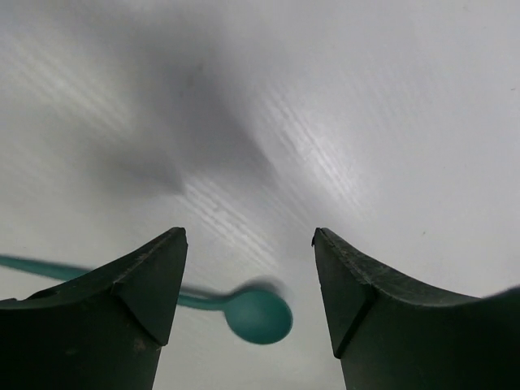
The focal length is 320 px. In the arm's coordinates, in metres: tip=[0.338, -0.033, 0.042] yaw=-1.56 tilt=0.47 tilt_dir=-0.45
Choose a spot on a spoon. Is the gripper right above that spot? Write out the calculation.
Spoon: pixel (257, 314)
Spot straight below the gripper: (239, 204)
Offset right in the picture ≈ 0.008 m
Offset up in the picture ≈ -0.082 m
Picture right, in the arm's axes = (cos(yaw), sin(yaw)) = (cos(-1.56), sin(-1.56)) = (0.011, -1.000)
Picture up, in the arm's axes = (-sin(yaw), cos(yaw)) = (1.000, 0.011)
Move = offset right × picture right + offset up × picture up = 0.008 × (0.011, -1.000) + (-0.082) × (1.000, 0.011) = (-0.082, -0.009) m
New position = tip + move = (0.338, -0.033) + (-0.082, -0.009) = (0.256, -0.042) m
Distance to move = √((-0.082)² + (-0.009)²) = 0.082 m
Lined up (within 0.02 m)? 0.082 ≥ 0.02, so no
